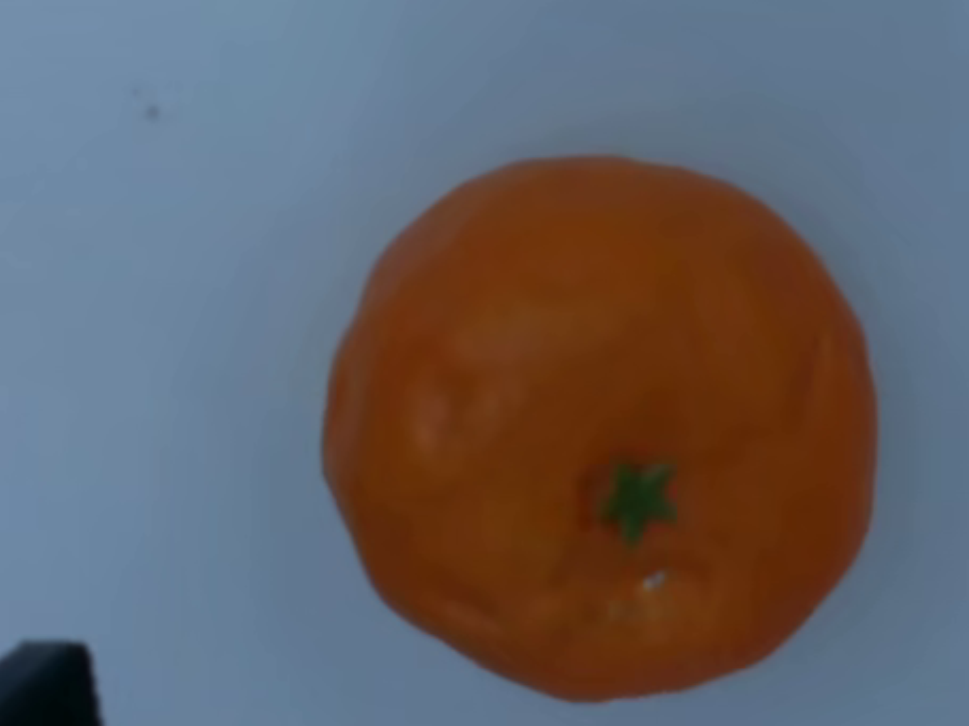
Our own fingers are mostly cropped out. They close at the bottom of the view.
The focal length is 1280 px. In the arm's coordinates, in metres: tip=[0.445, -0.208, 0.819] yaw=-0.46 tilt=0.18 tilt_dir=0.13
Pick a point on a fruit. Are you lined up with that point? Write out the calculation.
Fruit: pixel (599, 424)
Spot straight below the gripper: (526, 517)
Error right in the picture ≈ 0.010 m
Error up in the picture ≈ 0.012 m
Picture right, in the arm's axes = (cos(yaw), sin(yaw)) = (cos(-0.46), sin(-0.46)) = (0.896, -0.444)
Picture up, in the arm's axes = (-sin(yaw), cos(yaw)) = (0.444, 0.896)
Move = error right * picture right + error up * picture up = 0.010 * (0.896, -0.444) + 0.012 * (0.444, 0.896) = (0.014, 0.006) m
Goal = tip + move = (0.445, -0.208) + (0.014, 0.006) = (0.459, -0.202) m
Length of the move = sqrt(0.014^2 + 0.006^2) = 0.015 m
Lined up (within 0.02 m)? 0.015 < 0.02, so yes
